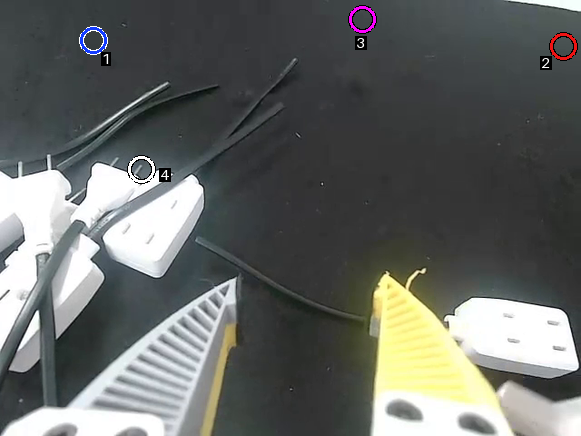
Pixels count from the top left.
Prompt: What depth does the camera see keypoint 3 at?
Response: Its depth is about 36.2 cm.

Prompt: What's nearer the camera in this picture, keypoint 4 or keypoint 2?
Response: Keypoint 4, by the look of it.

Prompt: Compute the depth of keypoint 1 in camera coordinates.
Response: It's 29.4 cm away.

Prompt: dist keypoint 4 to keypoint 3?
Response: I'd say 24.3 cm.

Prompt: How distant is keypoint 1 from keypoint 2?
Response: That's roughly 41.0 cm.

